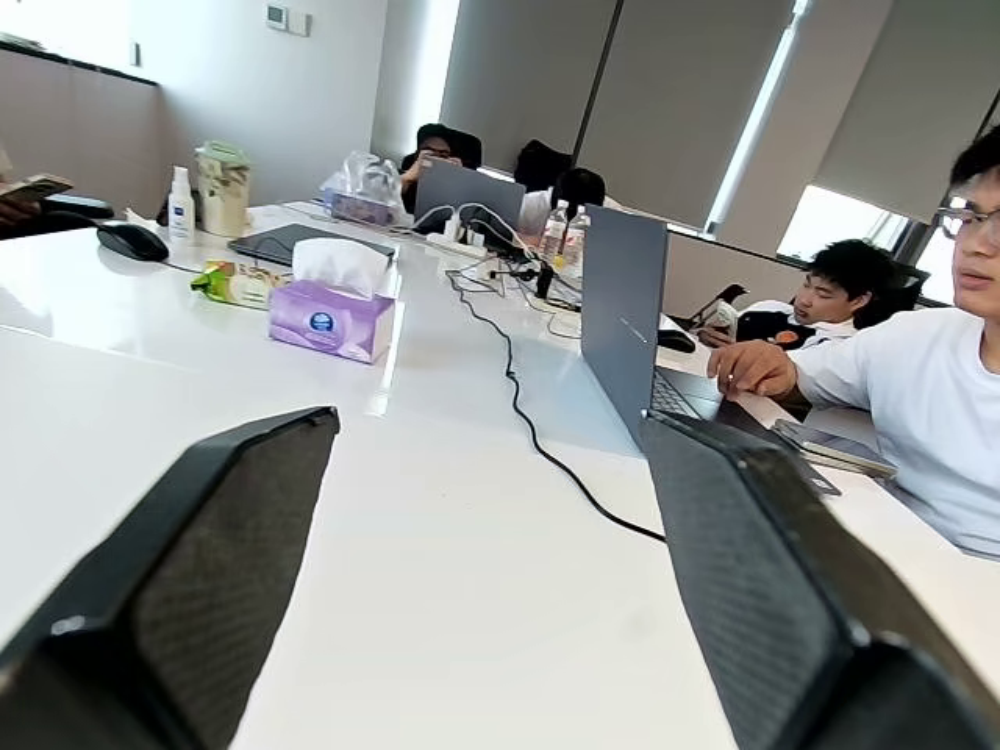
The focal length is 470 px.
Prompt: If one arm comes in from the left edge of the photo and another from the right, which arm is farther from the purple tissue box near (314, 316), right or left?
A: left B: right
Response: B

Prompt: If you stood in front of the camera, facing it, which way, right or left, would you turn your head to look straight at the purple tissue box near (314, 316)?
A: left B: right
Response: B

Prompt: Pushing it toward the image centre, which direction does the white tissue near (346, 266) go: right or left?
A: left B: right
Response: B

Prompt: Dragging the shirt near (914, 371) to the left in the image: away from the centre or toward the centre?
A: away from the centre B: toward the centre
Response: B

